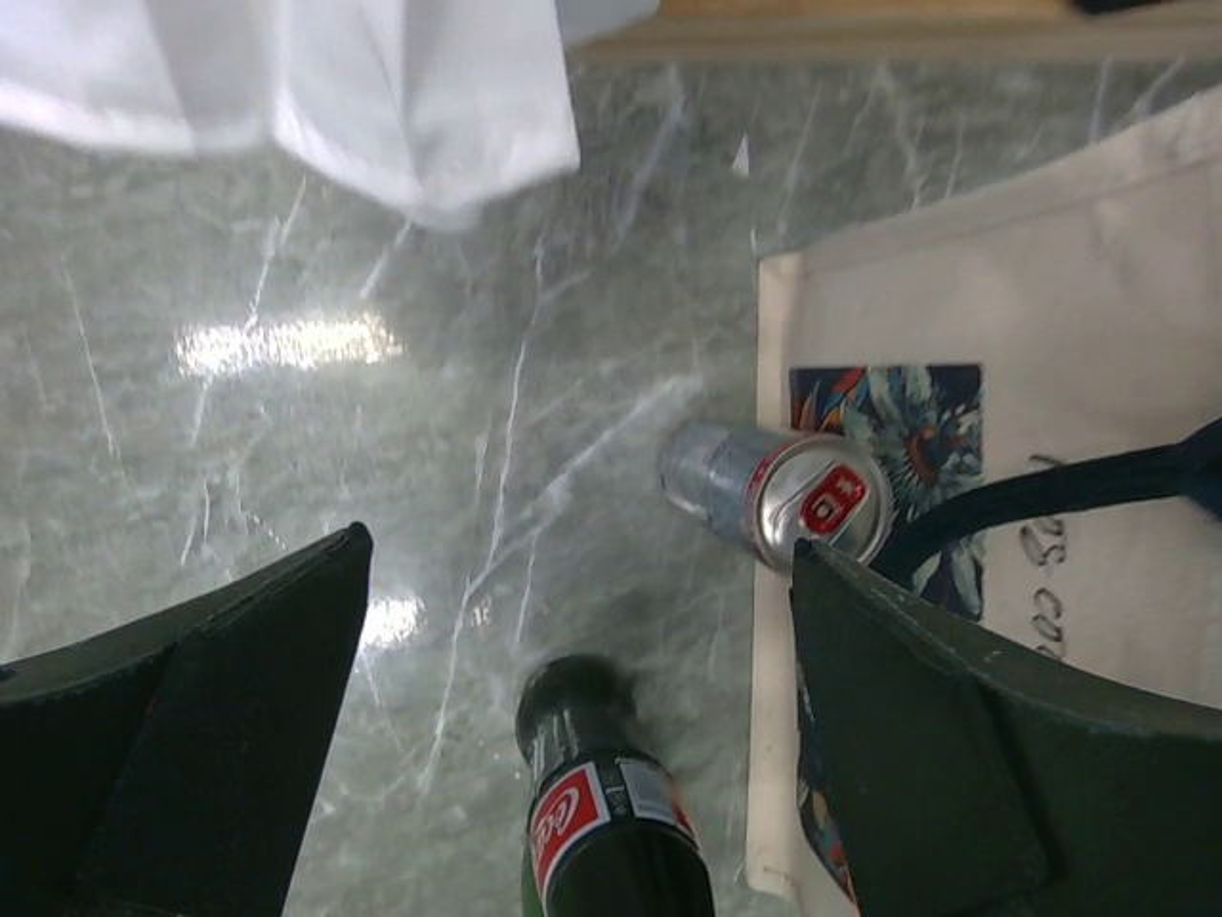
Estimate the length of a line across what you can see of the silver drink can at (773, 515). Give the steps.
Real size ≈ 4.7 cm
Edge pixels: (768, 565), (782, 432)
Size in pixels = √((782 - 768)² + (565 - 432)²) = 134 px
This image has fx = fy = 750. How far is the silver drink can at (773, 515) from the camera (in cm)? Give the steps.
Distance from the camera = focal length × real size / size in pixels = 750 × 4.7 / 134 = 26.3 cm
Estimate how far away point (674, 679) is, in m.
0.395
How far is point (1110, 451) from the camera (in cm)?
18.9
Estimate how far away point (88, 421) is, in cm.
33.4
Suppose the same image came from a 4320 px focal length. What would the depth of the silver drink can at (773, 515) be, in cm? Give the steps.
Distance from the camera = focal length × real size / size in pixels = 4320 × 4.7 / 134 = 151.5 cm
